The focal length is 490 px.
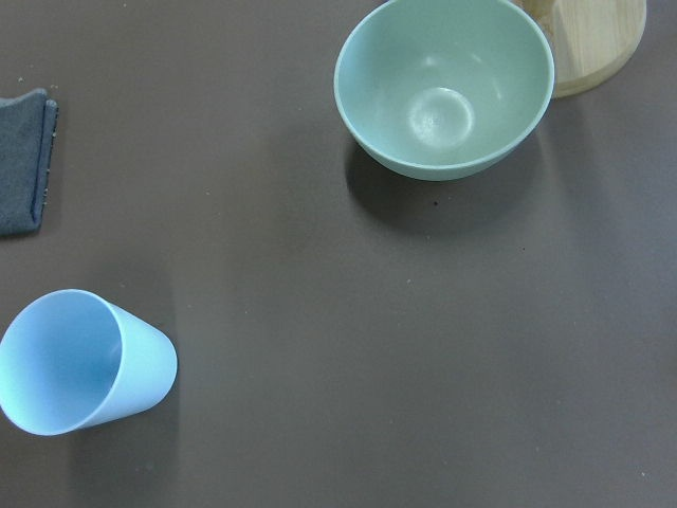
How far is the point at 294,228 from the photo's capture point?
35.2cm

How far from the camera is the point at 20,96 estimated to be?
0.415 metres

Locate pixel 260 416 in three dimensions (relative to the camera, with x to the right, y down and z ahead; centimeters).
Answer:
(-5.1, 10.6, 31.8)

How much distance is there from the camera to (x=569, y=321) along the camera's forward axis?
1.001 feet

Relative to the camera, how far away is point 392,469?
296mm

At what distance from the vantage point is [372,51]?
0.336 m

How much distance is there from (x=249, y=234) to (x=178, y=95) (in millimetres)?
141

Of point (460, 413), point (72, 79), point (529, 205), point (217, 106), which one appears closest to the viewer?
point (460, 413)

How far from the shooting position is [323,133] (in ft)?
1.215

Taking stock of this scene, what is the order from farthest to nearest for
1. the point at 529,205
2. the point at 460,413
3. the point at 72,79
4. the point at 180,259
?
the point at 72,79, the point at 180,259, the point at 529,205, the point at 460,413

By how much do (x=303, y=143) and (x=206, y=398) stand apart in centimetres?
19.5

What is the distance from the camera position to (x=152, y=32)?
426mm

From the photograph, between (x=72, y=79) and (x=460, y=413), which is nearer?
(x=460, y=413)

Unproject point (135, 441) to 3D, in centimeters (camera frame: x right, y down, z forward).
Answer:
(-13.6, 12.6, 32.5)

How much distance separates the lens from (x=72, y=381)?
0.310 metres

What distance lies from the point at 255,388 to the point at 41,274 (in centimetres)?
19.4

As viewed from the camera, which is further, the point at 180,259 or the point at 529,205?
the point at 180,259

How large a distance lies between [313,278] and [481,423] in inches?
5.56

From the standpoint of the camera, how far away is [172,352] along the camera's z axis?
33.1cm

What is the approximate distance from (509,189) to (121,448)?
0.314 meters

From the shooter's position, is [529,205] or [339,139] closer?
[529,205]

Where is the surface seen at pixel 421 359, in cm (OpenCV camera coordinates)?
(5.2, 6.8, 31.2)

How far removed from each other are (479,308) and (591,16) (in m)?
0.229
